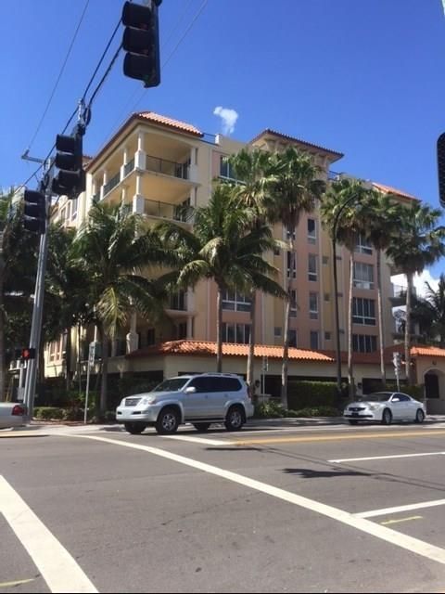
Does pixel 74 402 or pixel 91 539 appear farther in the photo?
pixel 74 402

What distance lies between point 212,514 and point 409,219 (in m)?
34.4

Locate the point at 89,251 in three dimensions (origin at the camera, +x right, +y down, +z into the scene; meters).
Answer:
(-5.91, -2.04, 26.00)

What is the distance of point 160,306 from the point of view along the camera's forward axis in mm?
26578

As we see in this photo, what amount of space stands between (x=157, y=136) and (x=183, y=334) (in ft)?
40.9

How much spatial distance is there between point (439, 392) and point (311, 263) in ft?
42.5

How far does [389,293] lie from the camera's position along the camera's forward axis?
151 ft

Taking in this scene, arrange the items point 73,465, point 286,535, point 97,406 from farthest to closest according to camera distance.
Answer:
point 97,406 > point 73,465 > point 286,535

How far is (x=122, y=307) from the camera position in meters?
24.3

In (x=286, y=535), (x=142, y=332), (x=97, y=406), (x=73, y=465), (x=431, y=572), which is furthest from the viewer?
(x=142, y=332)

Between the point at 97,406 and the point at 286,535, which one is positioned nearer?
the point at 286,535

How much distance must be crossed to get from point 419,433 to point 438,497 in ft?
34.2

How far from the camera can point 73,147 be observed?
11523 millimetres

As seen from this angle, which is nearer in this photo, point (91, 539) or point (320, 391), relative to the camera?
point (91, 539)

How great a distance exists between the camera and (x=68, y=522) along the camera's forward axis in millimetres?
6684

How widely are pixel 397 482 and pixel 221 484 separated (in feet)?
9.91

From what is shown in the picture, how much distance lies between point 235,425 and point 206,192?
69.5ft

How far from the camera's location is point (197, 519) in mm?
6934

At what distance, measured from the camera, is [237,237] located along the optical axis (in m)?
27.4

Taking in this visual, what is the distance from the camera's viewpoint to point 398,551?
19.3 feet

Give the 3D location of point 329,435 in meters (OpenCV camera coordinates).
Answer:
(3.12, 4.04, 17.06)

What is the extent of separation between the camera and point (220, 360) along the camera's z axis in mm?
27094

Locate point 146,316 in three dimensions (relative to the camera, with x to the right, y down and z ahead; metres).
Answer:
(-3.43, 0.85, 26.20)
